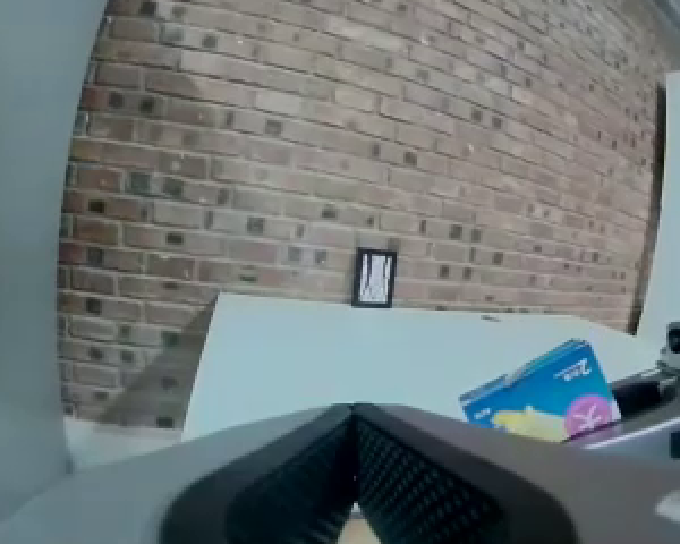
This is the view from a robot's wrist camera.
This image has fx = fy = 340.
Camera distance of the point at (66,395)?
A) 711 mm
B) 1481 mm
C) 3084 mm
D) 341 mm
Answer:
A) 711 mm
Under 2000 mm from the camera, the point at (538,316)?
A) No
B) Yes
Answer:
B) Yes
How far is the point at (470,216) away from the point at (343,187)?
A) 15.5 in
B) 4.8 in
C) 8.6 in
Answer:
A) 15.5 in
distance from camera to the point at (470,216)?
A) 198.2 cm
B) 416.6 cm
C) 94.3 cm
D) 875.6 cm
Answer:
C) 94.3 cm
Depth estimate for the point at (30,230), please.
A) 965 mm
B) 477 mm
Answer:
B) 477 mm
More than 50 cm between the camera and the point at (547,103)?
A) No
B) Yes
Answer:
B) Yes
